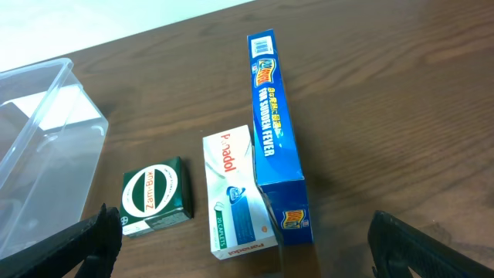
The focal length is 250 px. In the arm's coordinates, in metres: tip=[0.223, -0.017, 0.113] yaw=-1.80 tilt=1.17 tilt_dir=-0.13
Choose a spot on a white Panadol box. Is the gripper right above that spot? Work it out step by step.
White Panadol box: at (235, 192)
Where the gripper would land: below the picture
Error right in the picture ≈ -0.030 m
Error up in the picture ≈ 0.072 m
Picture right, in the arm's axes = (cos(yaw), sin(yaw)) = (cos(-1.80), sin(-1.80)) = (-0.227, -0.974)
Picture up, in the arm's axes = (-sin(yaw), cos(yaw)) = (0.974, -0.227)
Move = error right × picture right + error up × picture up = -0.030 × (-0.227, -0.974) + 0.072 × (0.974, -0.227) = (0.077, 0.013) m
Goal = tip + move = (0.223, -0.017) + (0.077, 0.013) = (0.300, -0.004) m
Length of the move = √(0.077² + 0.013²) = 0.078 m
Lined up (within 0.02 m)? 0.078 ≥ 0.02, so no
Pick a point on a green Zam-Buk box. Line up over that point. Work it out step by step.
Green Zam-Buk box: at (157, 196)
Where the gripper would land: below the picture
Error right in the picture ≈ -0.105 m
Error up in the picture ≈ 0.076 m
Picture right, in the arm's axes = (cos(yaw), sin(yaw)) = (cos(-1.80), sin(-1.80)) = (-0.227, -0.974)
Picture up, in the arm's axes = (-sin(yaw), cos(yaw)) = (0.974, -0.227)
Move = error right × picture right + error up × picture up = -0.105 × (-0.227, -0.974) + 0.076 × (0.974, -0.227) = (0.098, 0.085) m
Goal = tip + move = (0.223, -0.017) + (0.098, 0.085) = (0.321, 0.068) m
Length of the move = √(0.098² + 0.085²) = 0.130 m
Lined up before the move (within 0.02 m)? 0.130 ≥ 0.02, so no
